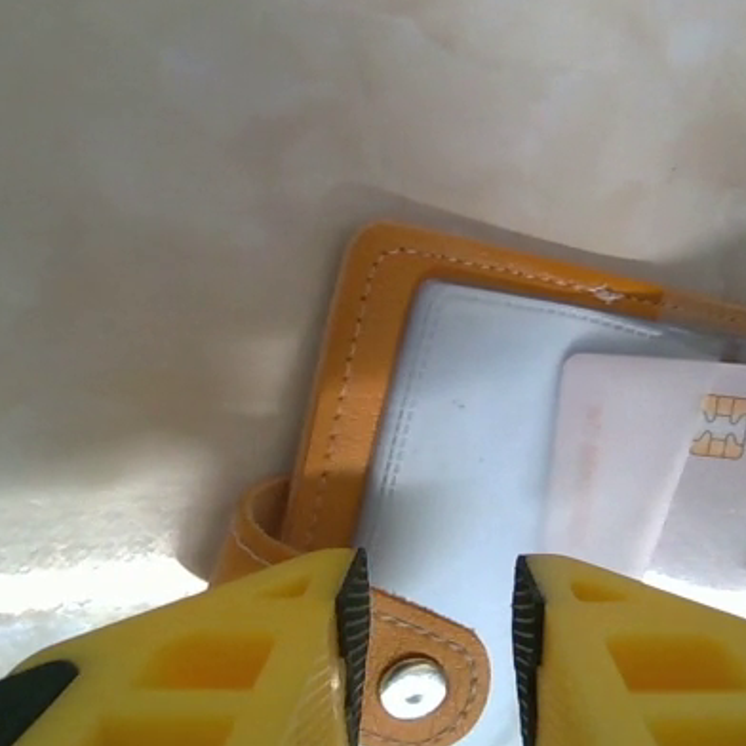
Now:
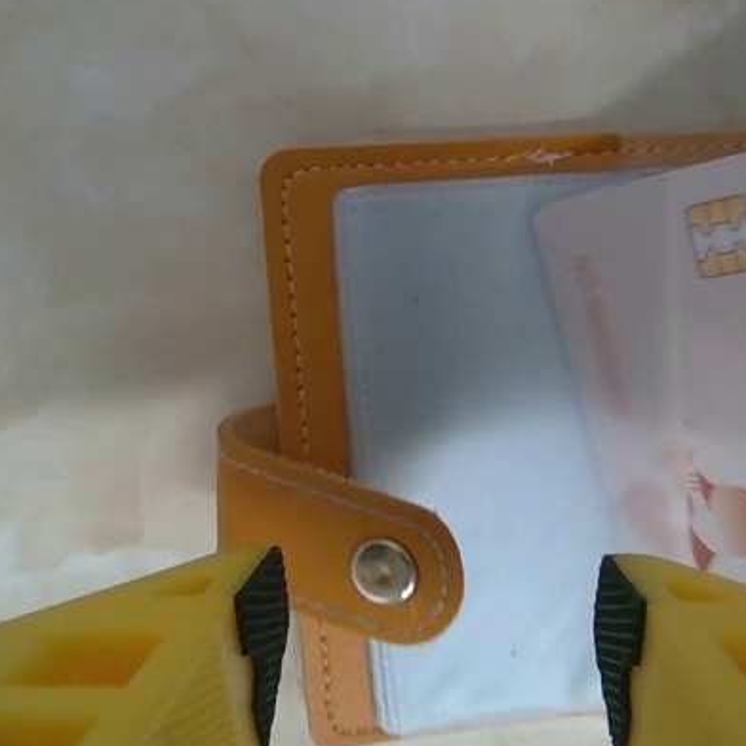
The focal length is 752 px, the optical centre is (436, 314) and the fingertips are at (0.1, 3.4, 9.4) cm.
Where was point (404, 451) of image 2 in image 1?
[402, 549]
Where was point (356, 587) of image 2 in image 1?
[381, 702]
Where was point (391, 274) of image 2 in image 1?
[440, 372]
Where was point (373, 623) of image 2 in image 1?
[382, 735]
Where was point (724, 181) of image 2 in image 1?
[739, 383]
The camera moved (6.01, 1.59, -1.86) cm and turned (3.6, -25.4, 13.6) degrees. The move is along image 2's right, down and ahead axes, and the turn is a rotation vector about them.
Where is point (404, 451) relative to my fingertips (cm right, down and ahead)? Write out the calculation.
Match in image 1: (402, 549)
Lens distortion: small
Corrected for the turn = (402, 549) rotated by (-3.6, 25.4, -13.6) degrees = (826, 588)
Parallax in x = 826 - 404 = 422 px
Pixels from centre = 826 - 436 = 390 px
Depth = (focal length * move right - pixels from centre * move ahead) / parallax = (752 * 6.01 - 390 * (-1.86)) / 422 = (4519.52 - (-725.4)) / 422 = 5244.92 / 422 = 12.4 cm
Right of the camera = (x - centre x) * depth / focal length = (404 - 436) * 12.4 / 752 = -0.5 cm
Down from the camera = (y - centre y) * depth / focal length = (451 - 314) * 12.4 / 752 = 2.3 cm
Offset = (right, down, depth) - fingertips = (-0.5, 2.3, 12.4) - (0.1, 3.4, 9.4) = (-0.6, -1.1, 3.0) cm
Would the fingertips close on that exact spot? no
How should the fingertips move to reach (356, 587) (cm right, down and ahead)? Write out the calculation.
Match in image 1: (381, 702)
Lens distortion: small
Corrected for the turn = (381, 702) rotated by (-3.6, 25.4, -13.6) degrees = (847, 767)
Parallax in x = 847 - 356 = 491 px
Pixels from centre = 847 - 436 = 411 px
Depth = (focal length * move right - pixels from centre * move ahead) / parallax = (752 * 6.01 - 411 * (-1.86)) / 491 = (4519.52 - (-764.46)) / 491 = 5283.98 / 491 = 10.8 cm
Right of the camera = (x - centre x) * depth / focal length = (356 - 436) * 10.8 / 752 = -1.1 cm
Down from the camera = (y - centre y) * depth / focal length = (587 - 314) * 10.8 / 752 = 3.9 cm
Offset = (right, down, depth) - fingertips = (-1.1, 3.9, 10.8) - (0.1, 3.4, 9.4) = (-1.2, 0.5, 1.4) cm
Would the fingertips close on that exact spot? maybe
